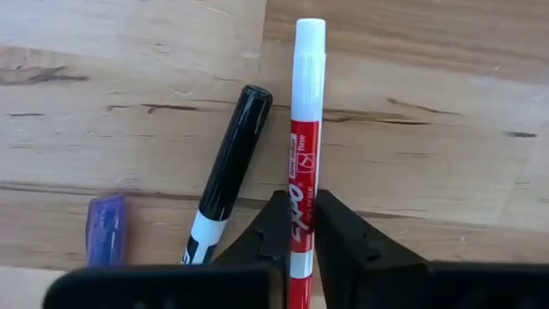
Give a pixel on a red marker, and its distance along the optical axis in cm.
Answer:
(305,125), 8.5 cm

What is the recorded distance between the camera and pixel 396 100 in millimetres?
91

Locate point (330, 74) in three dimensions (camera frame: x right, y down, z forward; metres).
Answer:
(0.017, -0.024, 0.089)

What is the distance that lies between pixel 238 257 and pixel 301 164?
0.119 feet

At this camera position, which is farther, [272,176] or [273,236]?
[272,176]

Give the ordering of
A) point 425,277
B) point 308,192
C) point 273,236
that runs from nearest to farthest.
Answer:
point 425,277 → point 273,236 → point 308,192

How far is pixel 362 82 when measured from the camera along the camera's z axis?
8.9 cm

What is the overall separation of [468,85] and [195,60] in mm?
84

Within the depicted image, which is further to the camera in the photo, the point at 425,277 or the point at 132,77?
the point at 132,77

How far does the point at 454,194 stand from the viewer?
0.102 metres

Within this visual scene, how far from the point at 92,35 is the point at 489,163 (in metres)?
0.131

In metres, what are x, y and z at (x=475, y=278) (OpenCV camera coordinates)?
(0.024, 0.015, 0.035)

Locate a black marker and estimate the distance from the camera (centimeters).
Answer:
[230, 170], 8.9 centimeters

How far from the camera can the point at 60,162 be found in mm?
91

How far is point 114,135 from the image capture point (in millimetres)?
90

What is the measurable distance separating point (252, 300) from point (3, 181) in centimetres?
10.0

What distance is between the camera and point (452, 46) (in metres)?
0.087

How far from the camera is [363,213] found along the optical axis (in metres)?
0.103

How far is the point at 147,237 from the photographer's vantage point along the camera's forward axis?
3.97 inches
